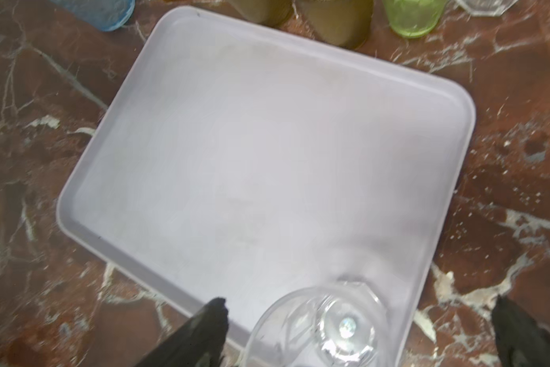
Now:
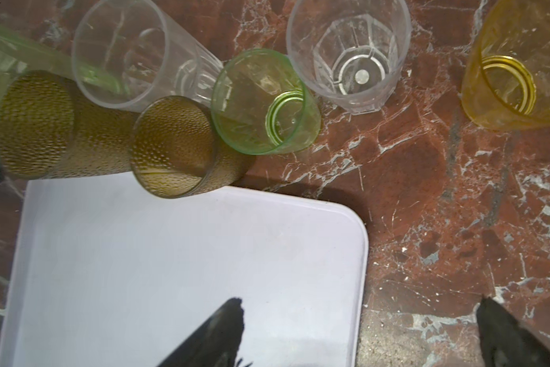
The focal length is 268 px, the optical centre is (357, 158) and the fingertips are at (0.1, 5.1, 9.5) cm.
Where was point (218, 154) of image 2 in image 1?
out of view
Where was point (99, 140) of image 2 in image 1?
out of view
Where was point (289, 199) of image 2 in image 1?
[399, 71]
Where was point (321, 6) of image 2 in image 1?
out of view
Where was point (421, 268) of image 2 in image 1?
[523, 165]
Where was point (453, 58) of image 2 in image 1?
out of view
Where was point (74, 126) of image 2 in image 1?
out of view
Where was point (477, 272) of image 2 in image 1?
out of view
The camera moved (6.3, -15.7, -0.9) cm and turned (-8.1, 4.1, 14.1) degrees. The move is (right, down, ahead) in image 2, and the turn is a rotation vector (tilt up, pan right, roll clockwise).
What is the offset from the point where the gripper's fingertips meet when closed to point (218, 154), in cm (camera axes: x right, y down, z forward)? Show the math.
Match in image 1: out of view, so can't triangulate
Depth ~ 20.1 cm
Right of the camera = (x - centre x) * depth / focal length = (218 - 357) * 20.1 / 268 = -10.4 cm
Down from the camera = (y - centre y) * depth / focal length = (154 - 158) * 20.1 / 268 = -0.3 cm
Offset = (right, down, depth) - fingertips = (-10.4, -0.3, 20.1) - (0.1, 5.1, 9.5) = (-10.5, -5.4, 10.6) cm
Between the fingers? no
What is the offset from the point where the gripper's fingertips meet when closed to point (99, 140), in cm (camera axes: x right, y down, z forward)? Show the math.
Match in image 1: out of view, so can't triangulate
Depth ~ 21.0 cm
Right of the camera = (x - centre x) * depth / focal length = (99 - 357) * 21.0 / 268 = -20.2 cm
Down from the camera = (y - centre y) * depth / focal length = (140 - 158) * 21.0 / 268 = -1.4 cm
Offset = (right, down, depth) - fingertips = (-20.2, -1.4, 21.0) - (0.1, 5.1, 9.5) = (-20.3, -6.5, 11.5) cm
Between the fingers? no
